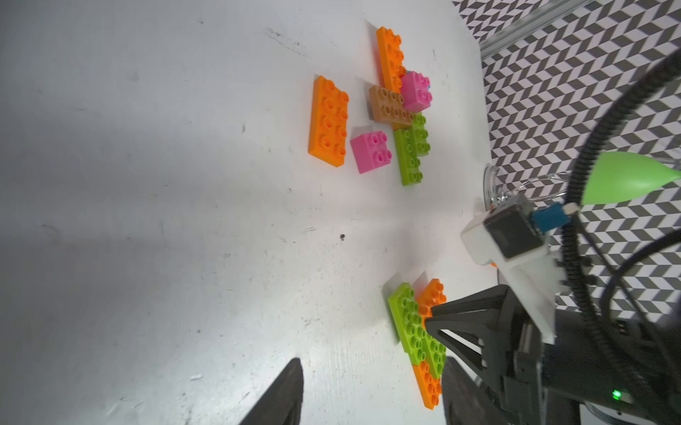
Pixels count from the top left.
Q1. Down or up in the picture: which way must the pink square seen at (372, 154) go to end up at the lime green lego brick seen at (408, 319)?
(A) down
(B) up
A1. A

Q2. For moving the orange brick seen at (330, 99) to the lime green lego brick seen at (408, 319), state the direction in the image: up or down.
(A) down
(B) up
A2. A

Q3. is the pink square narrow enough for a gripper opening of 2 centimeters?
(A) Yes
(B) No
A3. B

